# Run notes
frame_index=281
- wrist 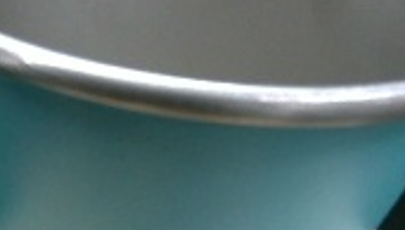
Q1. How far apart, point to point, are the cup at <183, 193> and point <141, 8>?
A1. 7.7 cm

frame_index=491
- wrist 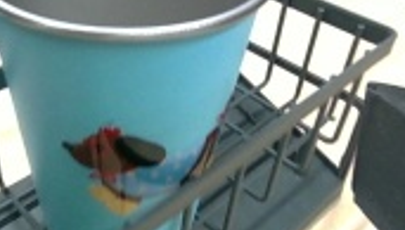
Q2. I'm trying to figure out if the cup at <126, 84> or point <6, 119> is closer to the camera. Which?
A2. the cup at <126, 84>

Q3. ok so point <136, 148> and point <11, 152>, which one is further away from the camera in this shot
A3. point <11, 152>

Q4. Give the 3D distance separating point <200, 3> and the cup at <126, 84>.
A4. 6.4 cm

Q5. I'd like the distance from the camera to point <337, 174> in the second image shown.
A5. 29.6 cm

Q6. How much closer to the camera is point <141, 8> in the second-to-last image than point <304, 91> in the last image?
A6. 25.9 cm

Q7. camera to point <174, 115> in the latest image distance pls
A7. 13.8 cm

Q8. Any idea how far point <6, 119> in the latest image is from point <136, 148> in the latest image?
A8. 20.2 cm

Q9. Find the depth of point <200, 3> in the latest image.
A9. 17.9 cm

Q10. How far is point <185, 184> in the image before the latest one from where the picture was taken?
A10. 5.0 cm

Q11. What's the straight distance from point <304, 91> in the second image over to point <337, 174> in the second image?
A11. 9.5 cm

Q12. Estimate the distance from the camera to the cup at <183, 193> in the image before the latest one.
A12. 5.0 cm

